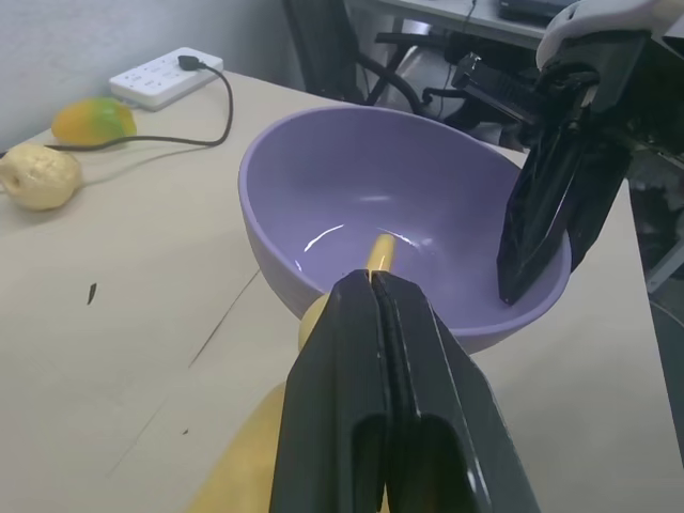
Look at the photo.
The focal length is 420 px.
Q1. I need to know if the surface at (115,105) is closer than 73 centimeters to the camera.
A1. yes

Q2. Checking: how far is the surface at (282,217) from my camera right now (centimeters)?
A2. 20.9 centimeters or so.

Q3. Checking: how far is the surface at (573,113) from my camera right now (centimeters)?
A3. Somewhere near 17.0 centimeters.

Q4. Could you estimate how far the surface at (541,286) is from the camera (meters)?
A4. Its depth is about 0.168 meters.

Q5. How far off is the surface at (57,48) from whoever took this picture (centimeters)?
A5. It's roughly 51.3 centimeters from the lens.

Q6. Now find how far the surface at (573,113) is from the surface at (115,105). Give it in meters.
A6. Somewhere around 0.519 meters.

